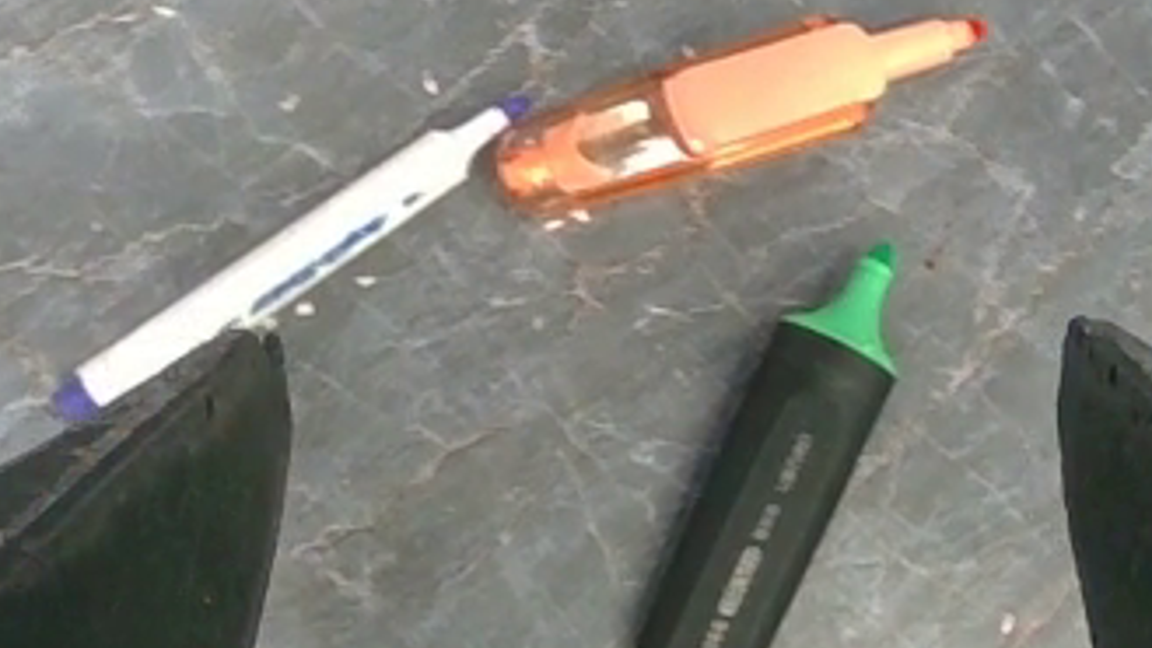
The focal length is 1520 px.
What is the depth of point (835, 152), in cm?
34.3
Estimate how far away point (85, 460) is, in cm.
10.5
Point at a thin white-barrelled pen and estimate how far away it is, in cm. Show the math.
Position in the image: (281, 267)
Edges: (64, 415), (529, 102)
Span in pixels = sqrt((529 - 64)^2 + (415 - 102)^2) = 561 px
Actual span: about 11.1 cm
Depth = focal length * actual span / span in pixels = 1520 * 11.1 / 561 = 30.1 cm
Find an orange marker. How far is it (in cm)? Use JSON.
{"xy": [726, 110], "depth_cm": 32.7}
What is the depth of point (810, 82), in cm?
33.4
